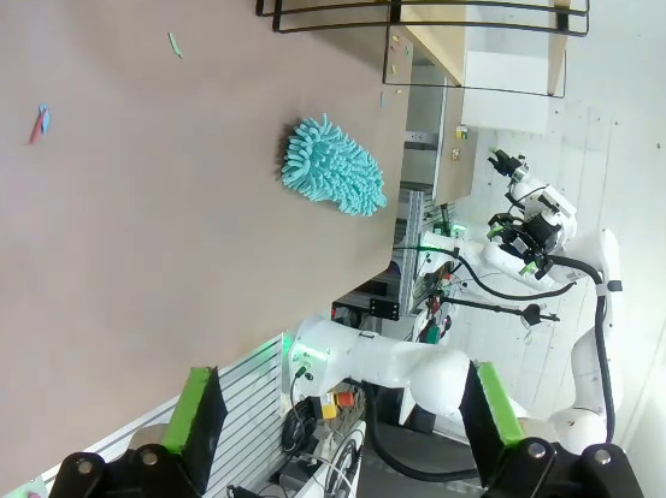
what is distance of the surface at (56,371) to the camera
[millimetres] Approx. 302 mm.
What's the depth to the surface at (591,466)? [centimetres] Approx. 8.4 cm.
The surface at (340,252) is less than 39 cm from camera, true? No.
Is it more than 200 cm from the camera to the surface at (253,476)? No.
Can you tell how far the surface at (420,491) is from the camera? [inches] Approx. 60.9 in.
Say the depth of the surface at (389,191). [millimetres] Approx. 976 mm.
